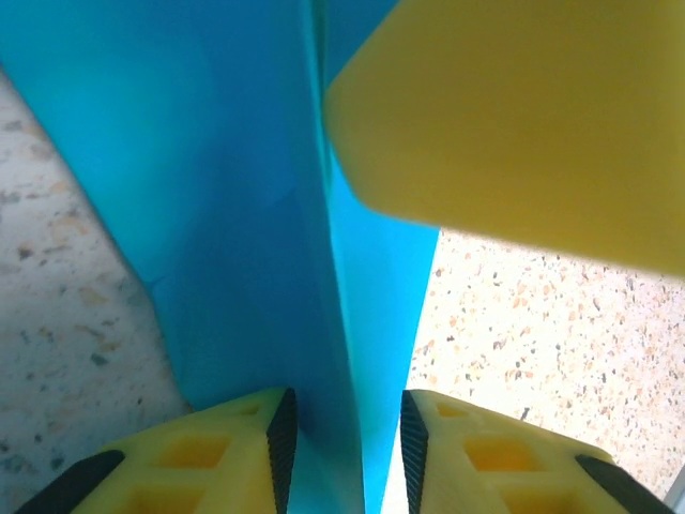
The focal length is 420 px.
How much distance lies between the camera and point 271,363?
9.1 cm

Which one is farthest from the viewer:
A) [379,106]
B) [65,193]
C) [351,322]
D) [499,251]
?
[499,251]

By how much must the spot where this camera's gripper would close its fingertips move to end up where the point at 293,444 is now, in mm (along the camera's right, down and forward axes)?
(-12, 9, 1)

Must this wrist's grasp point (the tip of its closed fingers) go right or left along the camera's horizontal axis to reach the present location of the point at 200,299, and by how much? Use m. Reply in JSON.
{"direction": "left", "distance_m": 0.030}

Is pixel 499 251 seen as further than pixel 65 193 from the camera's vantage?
Yes

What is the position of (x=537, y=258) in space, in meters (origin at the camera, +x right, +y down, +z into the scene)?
(0.067, 0.001, 0.142)

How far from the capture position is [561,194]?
3.3 cm

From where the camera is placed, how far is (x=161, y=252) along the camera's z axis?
0.082 metres

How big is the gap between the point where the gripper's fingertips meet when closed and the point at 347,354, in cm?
1.2

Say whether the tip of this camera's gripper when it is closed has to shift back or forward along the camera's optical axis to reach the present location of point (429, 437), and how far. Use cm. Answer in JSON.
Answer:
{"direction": "back", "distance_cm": 2.4}

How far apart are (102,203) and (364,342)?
2.52 inches

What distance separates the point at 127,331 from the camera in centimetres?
8.1

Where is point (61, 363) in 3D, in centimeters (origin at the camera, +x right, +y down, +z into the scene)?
(-5.1, 2.0, 7.5)

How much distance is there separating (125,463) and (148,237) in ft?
0.131

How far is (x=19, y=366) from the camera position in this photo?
0.072 metres

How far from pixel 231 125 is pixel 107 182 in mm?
26

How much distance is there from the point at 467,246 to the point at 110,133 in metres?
0.096

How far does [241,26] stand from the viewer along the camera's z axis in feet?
0.262

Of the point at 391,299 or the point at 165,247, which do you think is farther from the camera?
the point at 391,299

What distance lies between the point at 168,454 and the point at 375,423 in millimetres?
54

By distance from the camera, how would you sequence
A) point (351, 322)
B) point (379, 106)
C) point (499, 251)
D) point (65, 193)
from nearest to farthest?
point (379, 106) < point (65, 193) < point (351, 322) < point (499, 251)

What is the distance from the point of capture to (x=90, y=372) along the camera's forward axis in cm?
7.8

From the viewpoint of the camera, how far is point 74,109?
0.240 feet

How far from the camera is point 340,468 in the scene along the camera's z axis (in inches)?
3.82

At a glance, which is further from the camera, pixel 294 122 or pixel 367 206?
pixel 294 122

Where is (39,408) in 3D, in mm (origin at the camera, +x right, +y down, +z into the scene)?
(-54, 27, 74)

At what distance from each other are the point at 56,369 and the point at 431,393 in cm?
7.1
